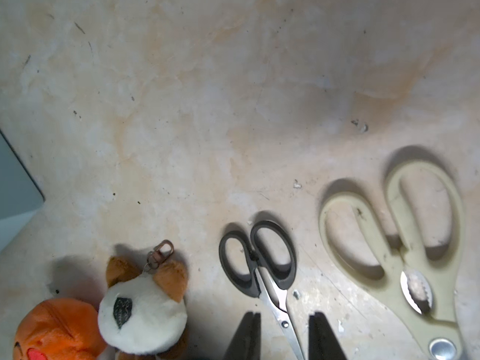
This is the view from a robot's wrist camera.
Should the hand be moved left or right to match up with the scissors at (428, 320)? right
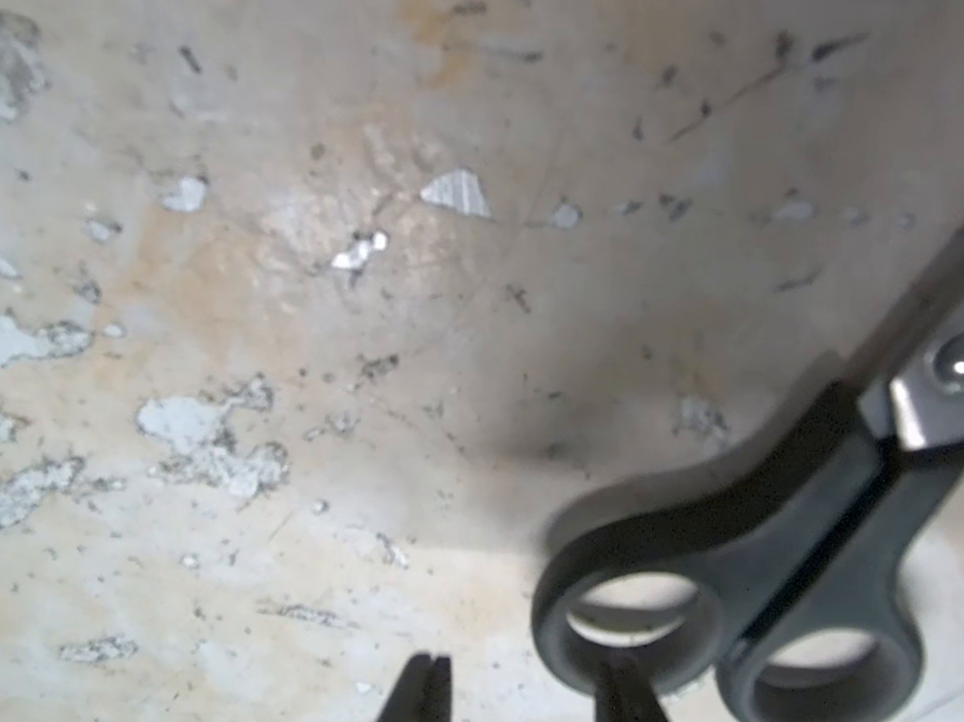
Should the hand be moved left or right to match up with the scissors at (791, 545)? right
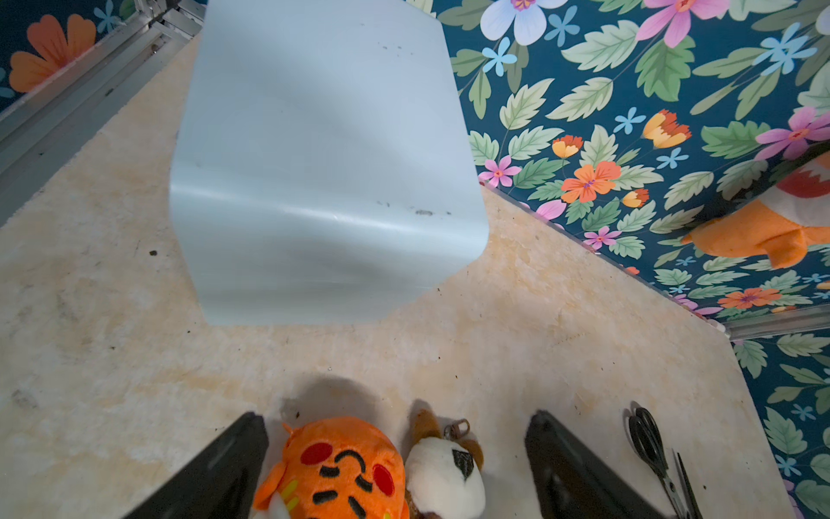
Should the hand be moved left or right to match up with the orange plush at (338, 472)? left
